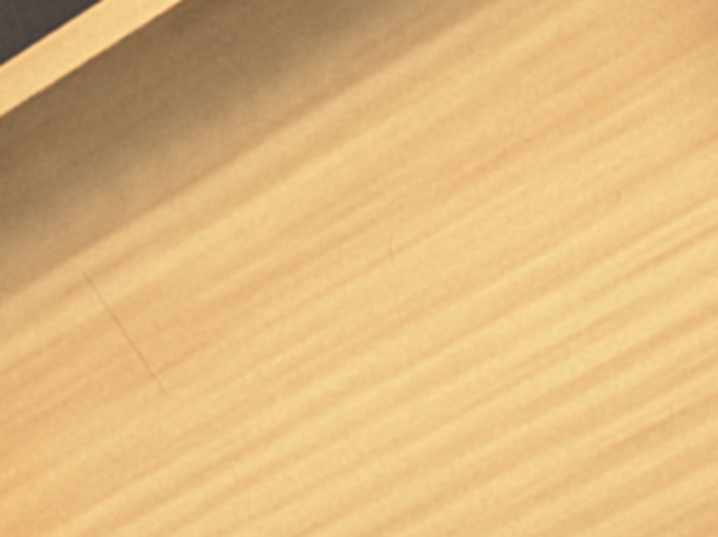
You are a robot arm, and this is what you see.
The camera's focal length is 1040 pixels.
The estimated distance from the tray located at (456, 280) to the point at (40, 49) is 8.7 cm.
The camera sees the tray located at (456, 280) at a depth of 19.9 cm.
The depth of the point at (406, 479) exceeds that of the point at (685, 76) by 2.9 cm.
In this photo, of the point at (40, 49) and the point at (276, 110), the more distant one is the point at (276, 110).
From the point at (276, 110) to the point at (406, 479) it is 8.0 cm.
